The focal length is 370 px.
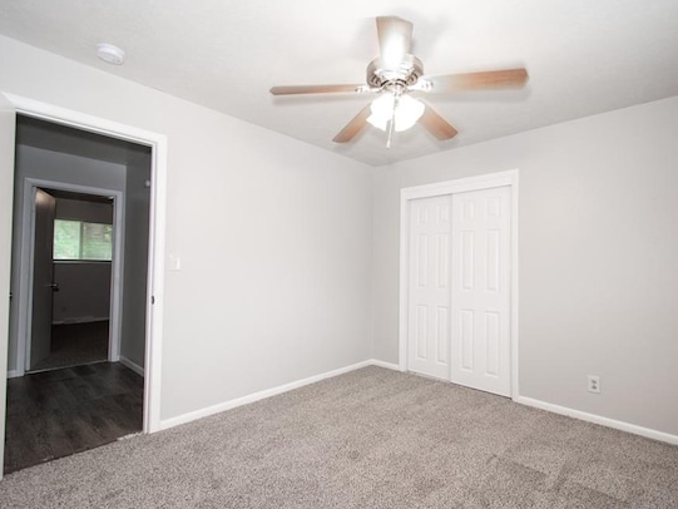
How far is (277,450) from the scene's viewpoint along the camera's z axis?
2330mm

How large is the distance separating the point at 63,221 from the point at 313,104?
7.05m

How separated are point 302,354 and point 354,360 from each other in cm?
77

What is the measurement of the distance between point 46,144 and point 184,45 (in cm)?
293

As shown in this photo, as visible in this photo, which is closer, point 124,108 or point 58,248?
point 124,108

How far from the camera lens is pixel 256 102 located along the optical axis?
276cm

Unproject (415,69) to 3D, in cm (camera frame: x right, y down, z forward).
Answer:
(36, -86, 168)

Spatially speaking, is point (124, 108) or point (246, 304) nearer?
point (124, 108)

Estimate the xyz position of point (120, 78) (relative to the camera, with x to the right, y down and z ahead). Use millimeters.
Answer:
(-1431, -1160, 2474)

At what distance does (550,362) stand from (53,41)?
4.03 m

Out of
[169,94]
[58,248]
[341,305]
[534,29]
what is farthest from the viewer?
[58,248]

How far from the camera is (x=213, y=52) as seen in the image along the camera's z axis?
2114mm

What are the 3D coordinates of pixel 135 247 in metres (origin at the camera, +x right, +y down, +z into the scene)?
(-2.31, -0.08, 4.29)

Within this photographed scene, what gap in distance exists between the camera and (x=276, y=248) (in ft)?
11.1

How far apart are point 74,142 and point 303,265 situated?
2679 mm

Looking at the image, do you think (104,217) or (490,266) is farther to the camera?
(104,217)

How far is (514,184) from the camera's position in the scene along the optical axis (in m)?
3.21

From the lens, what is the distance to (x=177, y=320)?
8.98 feet

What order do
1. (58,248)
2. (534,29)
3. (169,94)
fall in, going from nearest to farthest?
(534,29), (169,94), (58,248)

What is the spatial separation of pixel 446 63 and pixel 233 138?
5.88 ft

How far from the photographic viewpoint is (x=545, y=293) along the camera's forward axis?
301 centimetres

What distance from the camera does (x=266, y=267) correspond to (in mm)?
3314

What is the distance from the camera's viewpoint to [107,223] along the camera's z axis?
8009 millimetres
